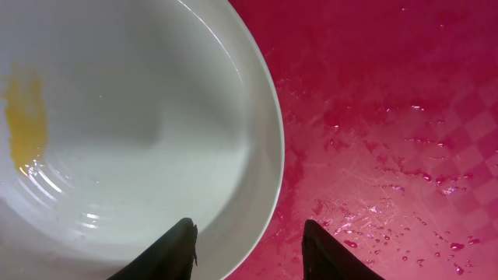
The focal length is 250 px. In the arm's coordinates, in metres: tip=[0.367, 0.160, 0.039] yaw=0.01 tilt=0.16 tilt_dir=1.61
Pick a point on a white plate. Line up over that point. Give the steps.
White plate: at (165, 151)
Going straight down, the gripper lands at: (247, 182)
Error right in the picture ≈ -0.044 m
Error up in the picture ≈ 0.016 m
Picture right, in the arm's axes = (cos(yaw), sin(yaw)) = (cos(0.01), sin(0.01)) = (1.000, 0.010)
Picture up, in the arm's axes = (-sin(yaw), cos(yaw)) = (-0.010, 1.000)
Move = error right × picture right + error up × picture up = -0.044 × (1.000, 0.010) + 0.016 × (-0.010, 1.000) = (-0.044, 0.016) m
Goal = tip + move = (0.367, 0.160) + (-0.044, 0.016) = (0.323, 0.176) m
Distance to move = √((-0.044)² + 0.016²) = 0.047 m
Lined up to begin with (within 0.02 m)? 0.047 ≥ 0.02, so no
